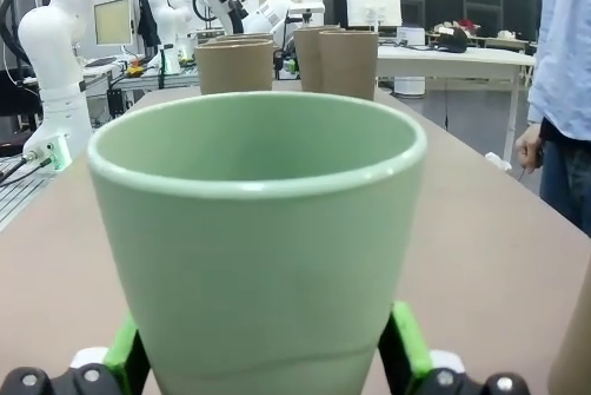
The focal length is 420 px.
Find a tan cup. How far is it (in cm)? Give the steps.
Location: (232, 67)
Opposite edges: (198, 69), (272, 64)
Size in the image = sqrt((272 - 198)^2 + (69 - 64)^2) = 74 px
True size: about 7.9 cm
Distance from the camera = focal length * true size / size in the image = 420 * 7.9 / 74 = 44.8 cm
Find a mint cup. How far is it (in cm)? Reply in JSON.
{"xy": [258, 209], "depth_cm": 6.2}
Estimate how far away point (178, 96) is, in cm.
105.4
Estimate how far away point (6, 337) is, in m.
0.254
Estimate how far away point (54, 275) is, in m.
0.331
